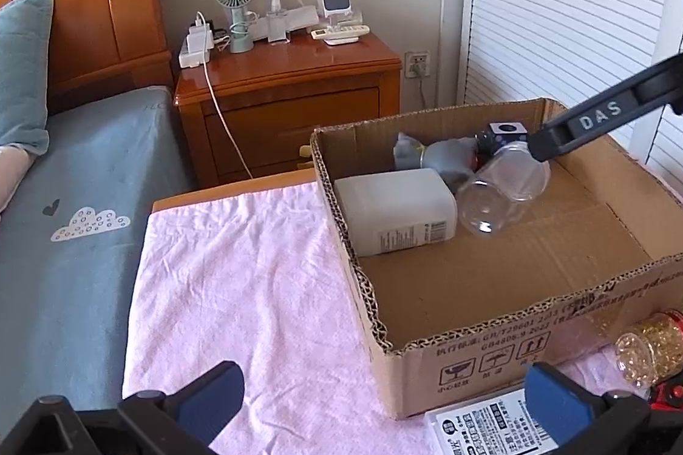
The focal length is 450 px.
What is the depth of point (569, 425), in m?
0.107
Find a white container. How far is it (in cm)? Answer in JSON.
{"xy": [405, 209], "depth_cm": 33.1}
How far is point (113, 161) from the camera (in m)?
0.663
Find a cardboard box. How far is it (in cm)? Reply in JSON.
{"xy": [451, 338], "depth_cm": 21.6}
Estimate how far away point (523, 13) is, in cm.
95.5
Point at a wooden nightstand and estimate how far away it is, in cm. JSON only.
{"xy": [273, 94], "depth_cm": 86.0}
